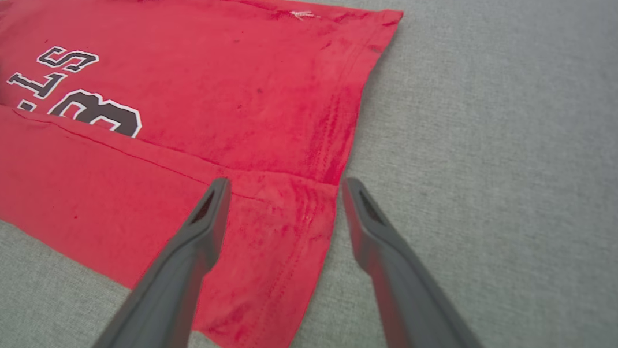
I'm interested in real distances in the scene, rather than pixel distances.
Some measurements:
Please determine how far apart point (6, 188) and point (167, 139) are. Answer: 11.3 centimetres
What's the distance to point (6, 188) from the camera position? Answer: 16.4 centimetres
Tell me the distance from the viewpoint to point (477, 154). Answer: 17.5 centimetres
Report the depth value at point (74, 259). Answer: 15.2 centimetres
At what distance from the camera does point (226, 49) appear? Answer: 22.2 centimetres
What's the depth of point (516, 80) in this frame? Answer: 20.2 centimetres
